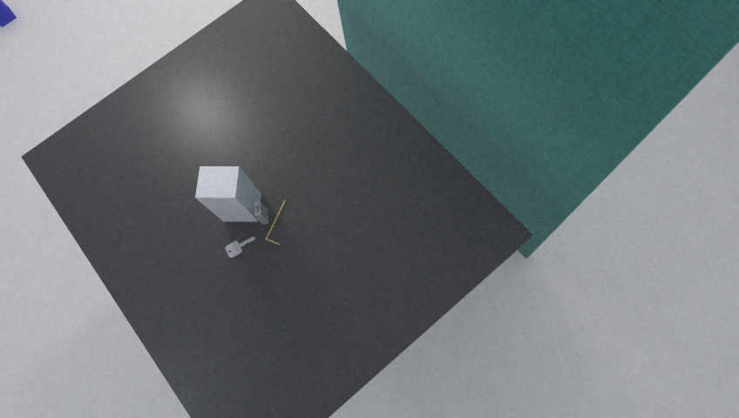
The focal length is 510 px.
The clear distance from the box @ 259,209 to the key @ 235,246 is 28 mm.
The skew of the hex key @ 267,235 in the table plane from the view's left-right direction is 67 degrees.
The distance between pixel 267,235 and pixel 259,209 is 62 mm.
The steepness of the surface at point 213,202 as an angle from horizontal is 90 degrees.
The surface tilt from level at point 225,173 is 0 degrees.
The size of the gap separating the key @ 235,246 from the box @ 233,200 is 30 mm.
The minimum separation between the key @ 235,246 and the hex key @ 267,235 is 19 mm.
